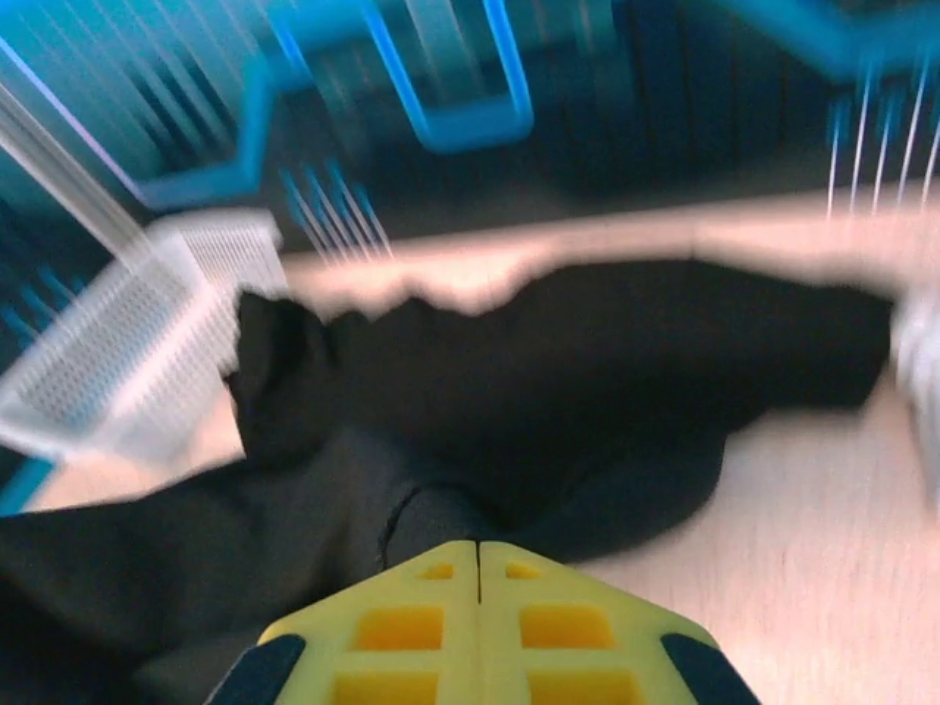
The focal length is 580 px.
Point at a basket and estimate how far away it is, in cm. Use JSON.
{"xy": [132, 353], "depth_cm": 78.7}
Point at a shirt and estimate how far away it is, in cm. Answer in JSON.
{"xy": [588, 367], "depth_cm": 50.4}
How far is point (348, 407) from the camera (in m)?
0.589
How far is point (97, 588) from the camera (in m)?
0.319
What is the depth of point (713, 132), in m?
0.526
